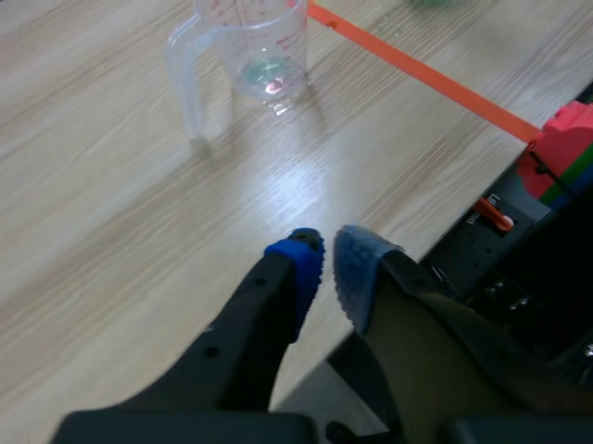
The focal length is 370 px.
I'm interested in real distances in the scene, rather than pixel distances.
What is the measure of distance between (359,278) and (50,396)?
0.255 meters

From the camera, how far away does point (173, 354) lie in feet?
0.825

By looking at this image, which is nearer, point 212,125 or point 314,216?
point 314,216

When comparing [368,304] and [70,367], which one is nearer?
[368,304]

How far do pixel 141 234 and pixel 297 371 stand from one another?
6.52 inches

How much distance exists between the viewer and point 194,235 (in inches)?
11.42

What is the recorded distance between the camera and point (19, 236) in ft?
1.003

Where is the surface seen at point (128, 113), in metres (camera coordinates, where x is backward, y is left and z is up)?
(-0.355, 0.168, 0.114)

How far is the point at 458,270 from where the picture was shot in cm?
47.5

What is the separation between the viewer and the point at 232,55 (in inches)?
11.46

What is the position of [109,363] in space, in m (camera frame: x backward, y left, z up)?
(-0.253, 0.133, -0.095)

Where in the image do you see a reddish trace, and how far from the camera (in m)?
(417, 67), 0.342 m

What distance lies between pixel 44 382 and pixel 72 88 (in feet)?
0.961

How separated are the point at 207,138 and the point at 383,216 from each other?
17.3cm

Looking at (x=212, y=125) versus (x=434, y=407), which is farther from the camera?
(x=212, y=125)

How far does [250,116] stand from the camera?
1.108 ft

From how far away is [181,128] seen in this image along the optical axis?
1.115 ft

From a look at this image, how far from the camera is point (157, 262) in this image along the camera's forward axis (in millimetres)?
283
